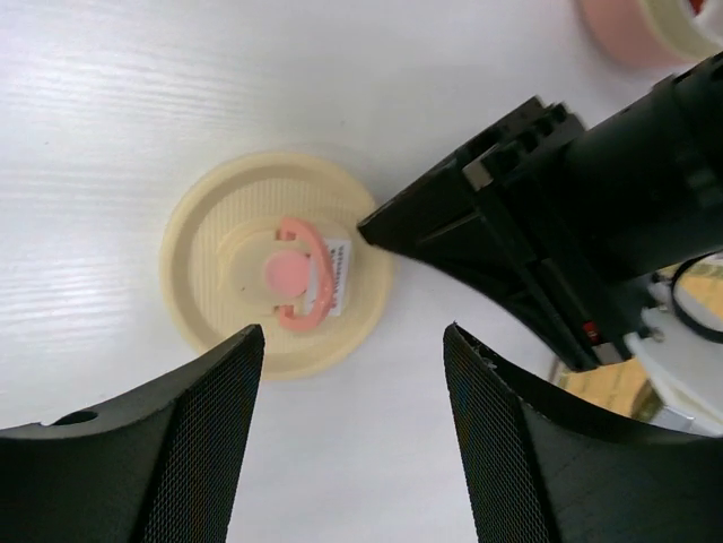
the depth at the spot at (593, 195) in cm?
14.5 centimetres

Which one's further back, the spot at (526, 431) or the spot at (237, 174)?
The spot at (237, 174)

Distance between the spot at (237, 174) and the spot at (593, 195) please
Measure in cm.
14.8 centimetres

Depth estimate for the spot at (134, 348), please. Measure in cm.
22.1 centimetres

